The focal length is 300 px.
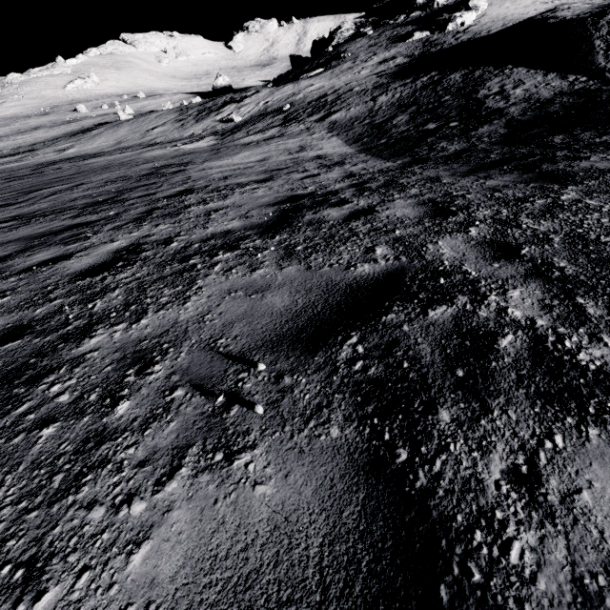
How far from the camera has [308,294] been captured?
2379 mm

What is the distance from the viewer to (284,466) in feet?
3.96

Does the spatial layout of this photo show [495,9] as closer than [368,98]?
No

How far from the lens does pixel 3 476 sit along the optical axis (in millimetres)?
1330

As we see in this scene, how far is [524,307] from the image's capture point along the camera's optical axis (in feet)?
6.19

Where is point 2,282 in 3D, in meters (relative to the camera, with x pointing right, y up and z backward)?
(-3.48, 0.26, -3.51)

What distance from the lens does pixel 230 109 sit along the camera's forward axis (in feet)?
91.2

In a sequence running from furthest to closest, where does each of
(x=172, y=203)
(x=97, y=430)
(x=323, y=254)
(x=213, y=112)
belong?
1. (x=213, y=112)
2. (x=172, y=203)
3. (x=323, y=254)
4. (x=97, y=430)

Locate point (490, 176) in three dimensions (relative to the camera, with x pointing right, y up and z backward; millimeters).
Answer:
(3193, 2208, -5254)

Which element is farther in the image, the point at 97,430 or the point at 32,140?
the point at 32,140

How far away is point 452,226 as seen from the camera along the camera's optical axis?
10.7ft

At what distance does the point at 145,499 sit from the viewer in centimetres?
116

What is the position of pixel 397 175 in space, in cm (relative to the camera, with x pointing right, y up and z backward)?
(203, 282, -665)

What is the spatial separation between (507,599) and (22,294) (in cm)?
422

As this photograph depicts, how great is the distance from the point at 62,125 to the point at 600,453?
66.5 metres

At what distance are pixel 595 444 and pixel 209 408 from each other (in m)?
1.59

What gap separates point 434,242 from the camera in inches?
116

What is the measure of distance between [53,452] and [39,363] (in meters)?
0.92

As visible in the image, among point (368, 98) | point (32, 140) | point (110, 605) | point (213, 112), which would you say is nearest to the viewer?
point (110, 605)

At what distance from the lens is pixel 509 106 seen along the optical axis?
11.7 m

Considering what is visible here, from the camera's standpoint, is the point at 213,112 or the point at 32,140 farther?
the point at 32,140

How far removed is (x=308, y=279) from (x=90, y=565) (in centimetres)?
205

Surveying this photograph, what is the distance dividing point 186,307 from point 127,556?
1689 mm
